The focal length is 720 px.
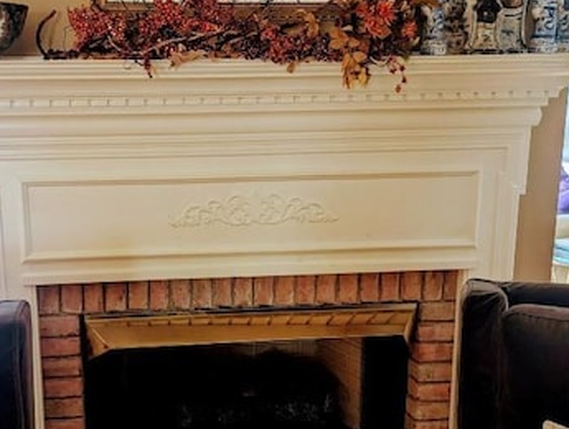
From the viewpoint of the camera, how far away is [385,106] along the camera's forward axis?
6.93 ft

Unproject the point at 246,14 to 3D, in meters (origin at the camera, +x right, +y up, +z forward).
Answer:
(-0.11, 0.58, 2.12)

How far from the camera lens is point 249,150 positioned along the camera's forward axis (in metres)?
2.09

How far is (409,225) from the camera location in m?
2.24

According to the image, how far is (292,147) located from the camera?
83.2 inches

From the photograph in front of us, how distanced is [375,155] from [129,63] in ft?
2.53

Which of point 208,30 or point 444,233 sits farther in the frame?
point 444,233

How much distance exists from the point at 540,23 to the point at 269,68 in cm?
84

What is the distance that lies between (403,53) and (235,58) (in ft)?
1.50

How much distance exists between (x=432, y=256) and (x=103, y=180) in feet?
3.38

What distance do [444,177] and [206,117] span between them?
748 mm

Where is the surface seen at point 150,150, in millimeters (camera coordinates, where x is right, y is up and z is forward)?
(-383, 181, 2029)

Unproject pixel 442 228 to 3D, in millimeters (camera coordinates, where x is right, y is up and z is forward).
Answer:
(482, -46, 2269)

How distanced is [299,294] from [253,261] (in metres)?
0.20

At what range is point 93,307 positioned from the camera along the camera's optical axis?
6.94ft

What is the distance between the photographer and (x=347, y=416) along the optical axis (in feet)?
8.84

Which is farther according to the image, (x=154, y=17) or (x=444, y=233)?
(x=444, y=233)

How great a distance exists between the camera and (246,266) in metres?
2.16

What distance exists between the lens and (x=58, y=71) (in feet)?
6.03

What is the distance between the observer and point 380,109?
212cm
